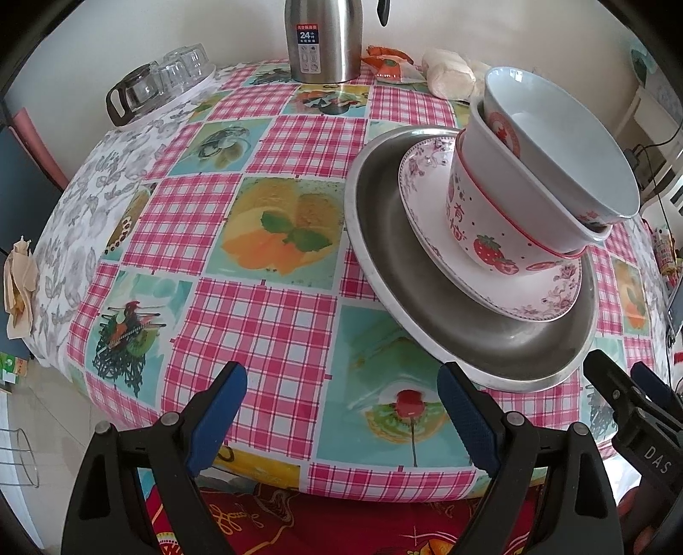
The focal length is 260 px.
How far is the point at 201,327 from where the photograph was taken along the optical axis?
0.189 m

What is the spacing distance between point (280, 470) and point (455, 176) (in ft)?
0.730

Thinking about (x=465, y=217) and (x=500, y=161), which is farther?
(x=465, y=217)

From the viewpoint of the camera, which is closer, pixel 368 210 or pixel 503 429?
pixel 503 429

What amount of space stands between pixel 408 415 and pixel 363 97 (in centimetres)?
40.6

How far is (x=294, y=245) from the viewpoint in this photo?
217 mm

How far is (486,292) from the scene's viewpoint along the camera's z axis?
0.158 meters

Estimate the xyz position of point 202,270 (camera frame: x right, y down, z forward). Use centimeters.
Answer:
(-12.3, -2.1, 21.0)

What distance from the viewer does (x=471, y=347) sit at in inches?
5.90

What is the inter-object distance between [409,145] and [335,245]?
0.108 m

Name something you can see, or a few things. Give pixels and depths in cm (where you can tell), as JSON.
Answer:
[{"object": "white bowl", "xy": [563, 145]}, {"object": "flowered plate", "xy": [551, 295], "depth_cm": 15.8}, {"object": "steel flask", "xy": [323, 39]}, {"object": "metal plate", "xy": [427, 290], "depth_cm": 16.8}, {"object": "strawberry bowl", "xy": [482, 226], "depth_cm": 12.9}, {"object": "table", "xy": [273, 323], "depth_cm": 19.1}]

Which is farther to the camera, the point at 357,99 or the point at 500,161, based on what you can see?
the point at 357,99

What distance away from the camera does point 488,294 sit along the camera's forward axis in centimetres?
15.7

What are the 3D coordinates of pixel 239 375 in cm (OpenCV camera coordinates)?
(-4.2, 3.4, 10.0)

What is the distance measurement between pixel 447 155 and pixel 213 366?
267mm

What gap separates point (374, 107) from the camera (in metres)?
0.299

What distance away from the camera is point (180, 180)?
0.253m

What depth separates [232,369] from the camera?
96 millimetres
